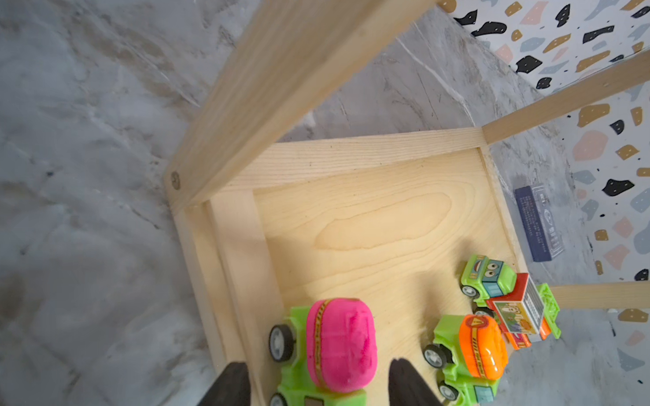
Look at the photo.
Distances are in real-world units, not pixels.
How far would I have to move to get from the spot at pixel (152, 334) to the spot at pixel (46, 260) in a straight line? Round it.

4 cm

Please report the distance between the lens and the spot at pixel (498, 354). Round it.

16 cm

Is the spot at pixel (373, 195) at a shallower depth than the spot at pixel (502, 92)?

yes

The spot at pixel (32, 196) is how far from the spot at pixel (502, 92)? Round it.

52 cm

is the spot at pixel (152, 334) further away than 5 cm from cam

yes

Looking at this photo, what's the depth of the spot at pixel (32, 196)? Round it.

10 cm

